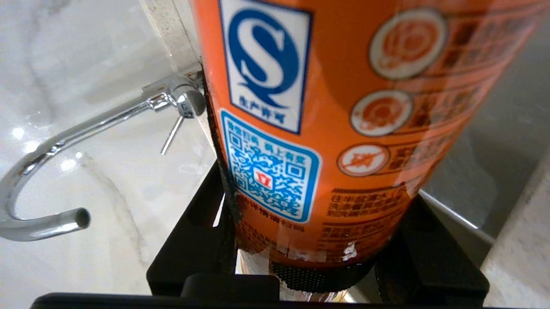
The depth of the chrome faucet at pixel (65, 141) is 40 centimeters.
Relative to the camera, the orange-labelled bottle at pixel (343, 107) sits at a depth of 4 centimeters.
The distance from the camera to point (535, 129) comes out to 31 centimeters.
